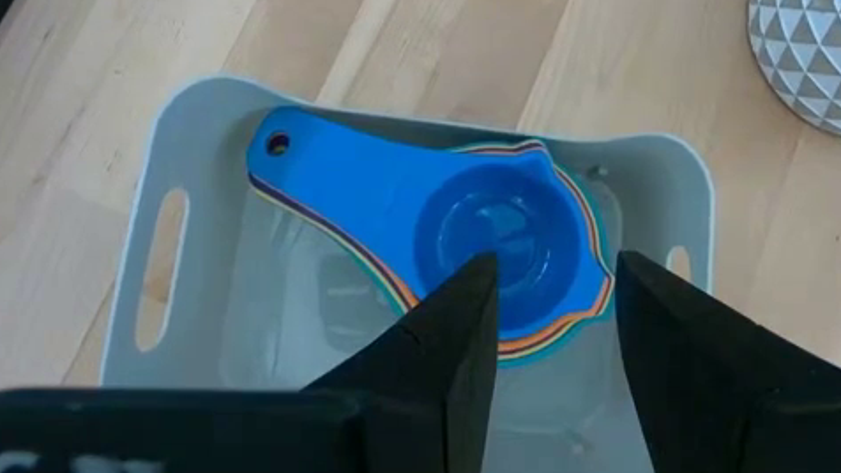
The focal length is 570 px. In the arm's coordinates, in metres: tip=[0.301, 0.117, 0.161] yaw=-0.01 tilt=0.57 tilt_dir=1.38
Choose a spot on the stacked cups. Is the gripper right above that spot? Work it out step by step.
Stacked cups: pixel (497, 232)
Going straight down, the gripper lands at: (482, 287)
Gap right in the picture ~ 0.001 m
Gap up in the picture ~ 0.020 m
Picture right, in the arm's axes = (cos(yaw), sin(yaw)) = (cos(-0.01), sin(-0.01)) = (1.000, -0.010)
Picture up, in the arm's axes = (-sin(yaw), cos(yaw)) = (0.010, 1.000)
Move = gap right * picture right + gap up * picture up = 0.001 * (1.000, -0.010) + 0.020 * (0.010, 1.000) = (0.001, 0.020) m
Target = tip + move = (0.301, 0.117) + (0.001, 0.020) = (0.302, 0.137) m
Distance to move = sqrt(0.001**2 + 0.020**2) = 0.02002 m
Lined up (within 0.02 m)? 0.02002 >= 0.02, so no
